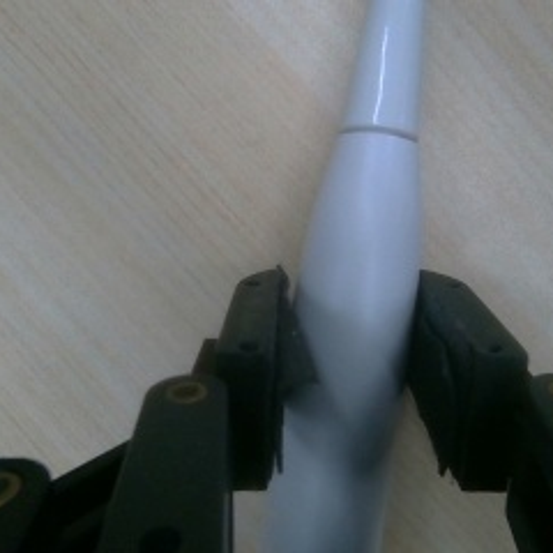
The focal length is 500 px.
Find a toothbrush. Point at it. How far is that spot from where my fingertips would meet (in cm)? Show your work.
Where the fingertips would meet: at (340, 314), depth ~ 11.2 cm
Toothbrush: at (360, 261), depth ~ 8.5 cm
Forward = object depth - fingertip depth = 8.5 - 11.2 = -2.7 cm
Right of the fingertips ~ 0.1 cm
Down from the fingertips ~ -1.1 cm
Straight-line distance = sqrt(forward**2 + right**2 + down**2) = sqrt((-2.7)**2 + 0.1**2 + (-1.1)**2) = 2.9 cm
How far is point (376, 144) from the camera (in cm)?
8.5
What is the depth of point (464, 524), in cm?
12.1
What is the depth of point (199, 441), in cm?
6.0
